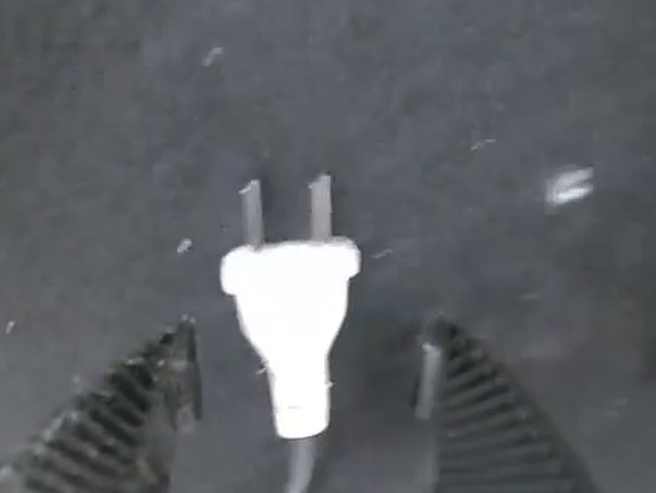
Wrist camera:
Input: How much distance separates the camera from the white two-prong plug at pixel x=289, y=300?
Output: About 127 mm.
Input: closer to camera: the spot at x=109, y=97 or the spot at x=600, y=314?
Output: The spot at x=109, y=97.
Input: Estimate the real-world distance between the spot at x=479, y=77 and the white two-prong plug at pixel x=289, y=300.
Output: About 51 mm.
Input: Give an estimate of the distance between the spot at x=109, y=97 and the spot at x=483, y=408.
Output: About 80 mm.
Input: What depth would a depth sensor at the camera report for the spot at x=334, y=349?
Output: About 145 mm.
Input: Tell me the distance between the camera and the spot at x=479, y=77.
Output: About 122 mm.
